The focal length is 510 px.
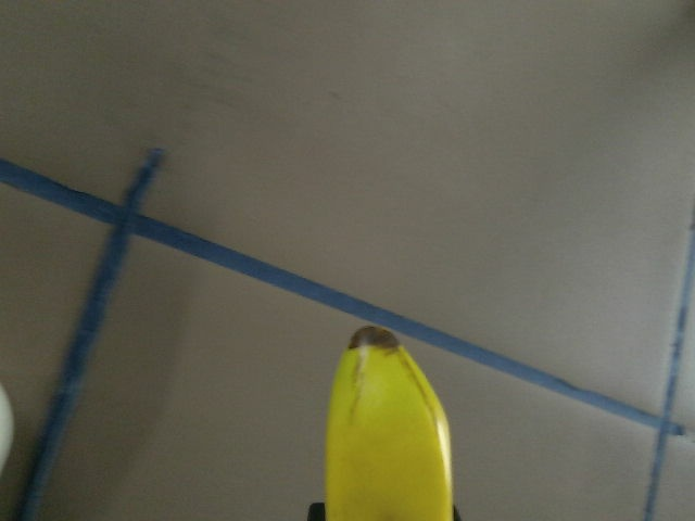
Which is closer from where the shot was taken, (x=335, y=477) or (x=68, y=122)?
(x=335, y=477)

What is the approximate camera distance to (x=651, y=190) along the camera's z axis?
1.101 ft

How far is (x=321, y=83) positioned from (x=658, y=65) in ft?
0.799

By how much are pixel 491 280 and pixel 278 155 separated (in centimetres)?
13.9

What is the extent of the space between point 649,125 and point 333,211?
23.3 cm

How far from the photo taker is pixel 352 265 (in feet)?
0.871

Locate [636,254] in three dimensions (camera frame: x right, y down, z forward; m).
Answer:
(0.188, -0.006, 0.328)

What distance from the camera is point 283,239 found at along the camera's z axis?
255 millimetres

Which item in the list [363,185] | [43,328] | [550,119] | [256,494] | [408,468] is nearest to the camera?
[408,468]

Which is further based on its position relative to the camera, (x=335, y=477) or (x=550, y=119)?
(x=550, y=119)

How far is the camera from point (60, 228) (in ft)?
0.734

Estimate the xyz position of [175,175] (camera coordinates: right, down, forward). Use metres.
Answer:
(-0.082, -0.042, 0.241)

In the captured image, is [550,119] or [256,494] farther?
[550,119]

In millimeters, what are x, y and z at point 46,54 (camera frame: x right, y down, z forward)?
(-136, -94, 227)

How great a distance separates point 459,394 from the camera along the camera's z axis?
0.918 ft

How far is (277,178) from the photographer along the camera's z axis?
10.09 inches

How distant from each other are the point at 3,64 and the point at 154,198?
0.085 m

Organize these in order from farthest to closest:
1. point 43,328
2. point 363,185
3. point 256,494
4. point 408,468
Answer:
point 363,185
point 256,494
point 43,328
point 408,468

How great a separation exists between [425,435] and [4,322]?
184 mm

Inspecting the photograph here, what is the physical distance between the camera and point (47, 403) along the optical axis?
0.707 feet

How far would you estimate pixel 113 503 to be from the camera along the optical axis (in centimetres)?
22.0

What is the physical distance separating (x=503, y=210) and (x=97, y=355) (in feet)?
0.746

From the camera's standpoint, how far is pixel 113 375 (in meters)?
0.225
